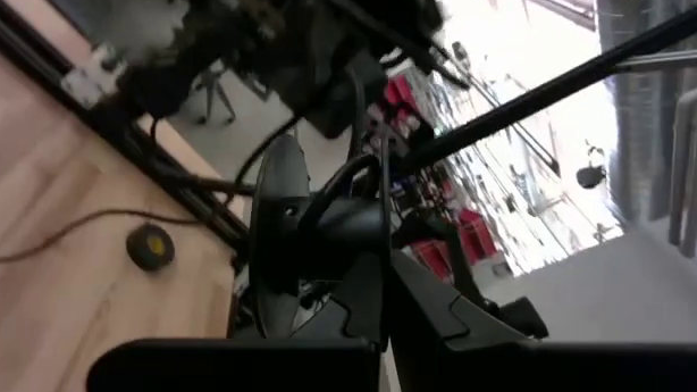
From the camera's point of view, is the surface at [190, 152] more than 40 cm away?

Yes.

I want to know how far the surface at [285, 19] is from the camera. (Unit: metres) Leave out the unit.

0.228

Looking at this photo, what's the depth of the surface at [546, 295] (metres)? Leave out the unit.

3.289

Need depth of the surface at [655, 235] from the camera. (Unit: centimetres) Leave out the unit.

315.8

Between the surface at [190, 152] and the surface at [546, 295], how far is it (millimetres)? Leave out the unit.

3418

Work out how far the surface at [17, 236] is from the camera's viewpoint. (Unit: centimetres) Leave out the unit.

42.1

